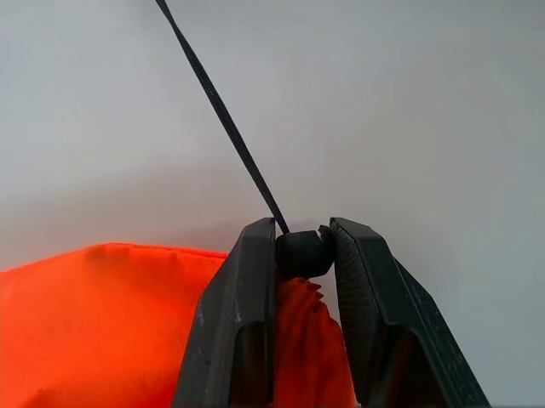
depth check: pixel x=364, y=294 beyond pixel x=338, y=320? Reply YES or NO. NO
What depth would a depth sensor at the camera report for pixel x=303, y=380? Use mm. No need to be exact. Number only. 80
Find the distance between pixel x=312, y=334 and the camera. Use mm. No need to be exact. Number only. 88
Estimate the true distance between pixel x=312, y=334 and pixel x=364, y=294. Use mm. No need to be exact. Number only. 26
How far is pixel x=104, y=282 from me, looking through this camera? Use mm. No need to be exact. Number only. 93
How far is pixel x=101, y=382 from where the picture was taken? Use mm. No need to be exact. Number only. 79
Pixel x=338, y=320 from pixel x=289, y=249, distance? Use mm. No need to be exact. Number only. 26
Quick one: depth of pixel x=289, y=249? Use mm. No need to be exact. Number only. 90
